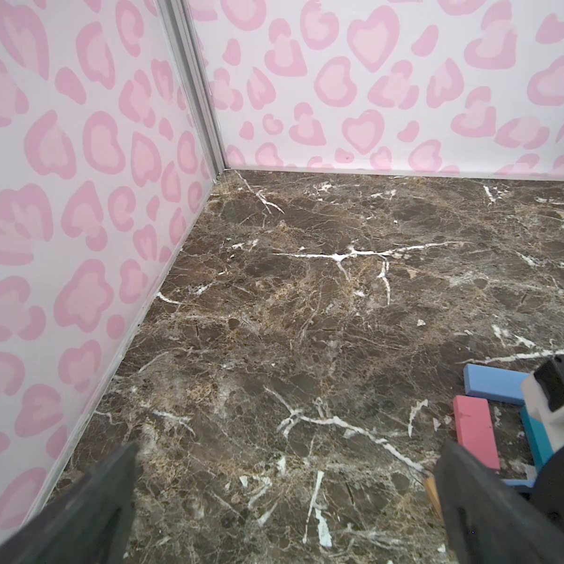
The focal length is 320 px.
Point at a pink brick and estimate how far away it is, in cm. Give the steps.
Location: (472, 408)
Edge pixels: (457, 436), (492, 430)
Apparent span = sqrt((492 - 457)**2 + (436 - 430)**2) = 36 px
Actual span ~ 3.4 cm
Depth = focal length * actual span / apparent span = 320 * 3.4 / 36 = 30.2 cm
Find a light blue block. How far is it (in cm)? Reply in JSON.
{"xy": [491, 382], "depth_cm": 32.4}
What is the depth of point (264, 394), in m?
0.360
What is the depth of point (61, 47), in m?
0.341
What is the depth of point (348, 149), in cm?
59.7
